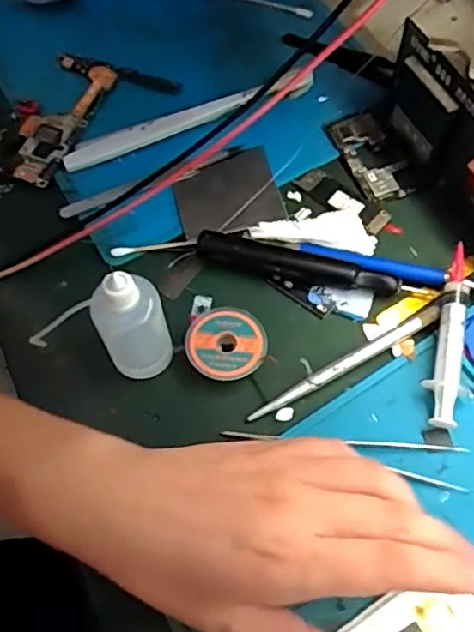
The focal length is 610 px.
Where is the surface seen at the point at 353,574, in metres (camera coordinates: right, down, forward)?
(0.046, 0.102, 0.236)

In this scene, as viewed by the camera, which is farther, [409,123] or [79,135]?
[79,135]

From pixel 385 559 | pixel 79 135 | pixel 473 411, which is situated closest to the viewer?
pixel 385 559

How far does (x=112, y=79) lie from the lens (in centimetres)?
46.0

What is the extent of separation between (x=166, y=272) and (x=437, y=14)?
0.722 feet

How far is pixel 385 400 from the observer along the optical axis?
34.0 cm

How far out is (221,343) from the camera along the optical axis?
0.356m

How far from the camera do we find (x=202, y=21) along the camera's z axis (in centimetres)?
49.6

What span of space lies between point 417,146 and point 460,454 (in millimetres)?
195

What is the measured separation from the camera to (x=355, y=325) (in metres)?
0.365

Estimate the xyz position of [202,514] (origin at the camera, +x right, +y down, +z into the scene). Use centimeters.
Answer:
(-1.4, 8.1, 24.5)

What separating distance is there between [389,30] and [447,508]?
0.335m

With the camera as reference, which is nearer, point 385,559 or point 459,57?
point 385,559

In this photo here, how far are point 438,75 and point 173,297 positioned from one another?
202mm

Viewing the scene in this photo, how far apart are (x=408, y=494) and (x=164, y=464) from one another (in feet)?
0.359

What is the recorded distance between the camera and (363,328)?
36.4 cm

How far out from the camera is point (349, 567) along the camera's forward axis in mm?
237

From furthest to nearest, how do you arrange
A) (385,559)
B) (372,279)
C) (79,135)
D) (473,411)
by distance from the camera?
(79,135), (372,279), (473,411), (385,559)

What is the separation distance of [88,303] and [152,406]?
7.5cm

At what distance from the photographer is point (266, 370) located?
34.5 cm

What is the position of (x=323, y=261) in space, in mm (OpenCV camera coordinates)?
(52, -33, 372)

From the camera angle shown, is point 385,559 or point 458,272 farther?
point 458,272

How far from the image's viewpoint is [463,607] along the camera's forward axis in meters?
0.284
